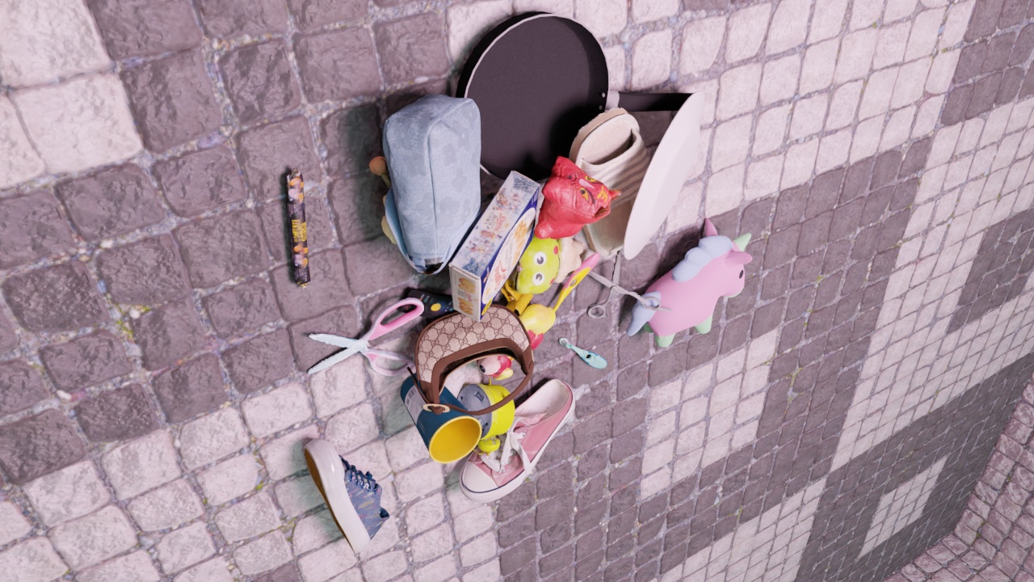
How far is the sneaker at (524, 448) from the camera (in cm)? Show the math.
Edges: (572, 389), (468, 497)
True size across the line of sight: about 23.5 cm
Size in pixels = sqrt((572 - 468)^2 + (497 - 389)^2) = 150 px
Focal length: about 740 px
Distance from the camera = focal length * true size / size in pixels = 740 * 23.5 / 150 = 115.9 cm
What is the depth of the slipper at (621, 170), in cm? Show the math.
Edges: (624, 108), (583, 240)
True size across the line of sight: about 18.6 cm
Size in pixels = sqrt((624 - 583)^2 + (240 - 108)^2) = 138 px
Distance from the camera = focal length * true size / size in pixels = 740 * 18.6 / 138 = 99.7 cm
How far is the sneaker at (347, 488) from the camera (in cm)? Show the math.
Edges: (310, 440), (366, 546)
True size across the line of sight: about 17.0 cm
Size in pixels = sqrt((366 - 310)^2 + (546 - 440)^2) = 120 px
Distance from the camera = focal length * true size / size in pixels = 740 * 17.0 / 120 = 104.8 cm
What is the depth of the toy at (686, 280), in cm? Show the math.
Edges: (750, 233), (657, 346)
True size across the line of sight: about 23.4 cm
Size in pixels = sqrt((750 - 657)^2 + (346 - 233)^2) = 146 px
Distance from the camera = focal length * true size / size in pixels = 740 * 23.4 / 146 = 118.6 cm
